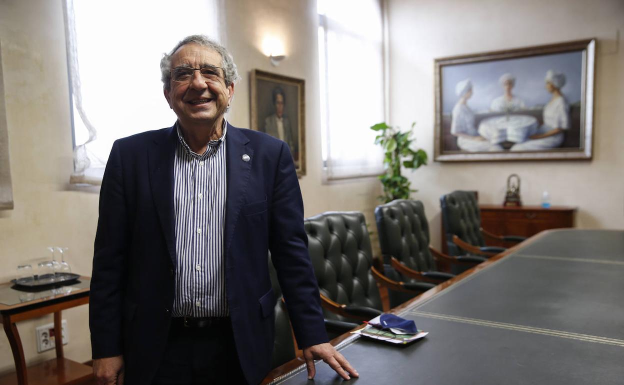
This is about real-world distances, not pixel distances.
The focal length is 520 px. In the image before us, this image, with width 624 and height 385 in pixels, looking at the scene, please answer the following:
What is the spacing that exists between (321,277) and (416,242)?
1136mm

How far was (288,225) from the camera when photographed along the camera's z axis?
4.96ft

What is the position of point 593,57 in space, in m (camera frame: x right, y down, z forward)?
(2.94, -1.40, 5.37)

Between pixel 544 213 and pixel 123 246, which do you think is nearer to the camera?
pixel 123 246

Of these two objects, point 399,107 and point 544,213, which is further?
point 399,107

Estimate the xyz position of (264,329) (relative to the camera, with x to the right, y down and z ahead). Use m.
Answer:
(-0.14, 0.40, 1.49)

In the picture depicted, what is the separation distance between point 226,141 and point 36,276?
1.77 meters

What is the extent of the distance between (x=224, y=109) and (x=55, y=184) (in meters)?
1.95

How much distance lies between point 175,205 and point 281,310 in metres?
0.90

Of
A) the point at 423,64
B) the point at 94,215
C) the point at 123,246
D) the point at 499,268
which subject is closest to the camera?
the point at 123,246

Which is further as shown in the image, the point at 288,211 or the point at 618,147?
the point at 618,147

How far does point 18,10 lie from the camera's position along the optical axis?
282 cm

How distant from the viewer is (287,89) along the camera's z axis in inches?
194

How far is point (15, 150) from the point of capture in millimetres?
2820

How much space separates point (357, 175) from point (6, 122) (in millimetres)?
3953

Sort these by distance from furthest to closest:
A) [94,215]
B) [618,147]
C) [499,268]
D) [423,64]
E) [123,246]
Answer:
1. [423,64]
2. [618,147]
3. [94,215]
4. [499,268]
5. [123,246]

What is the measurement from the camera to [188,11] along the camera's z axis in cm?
393

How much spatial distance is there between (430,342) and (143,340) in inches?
33.6

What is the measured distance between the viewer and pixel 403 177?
608 cm

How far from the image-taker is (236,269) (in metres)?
1.40

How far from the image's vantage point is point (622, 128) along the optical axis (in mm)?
5340

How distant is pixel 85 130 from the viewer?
10.5 feet

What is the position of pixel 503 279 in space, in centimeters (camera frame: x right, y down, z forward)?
(91, 41, 244)
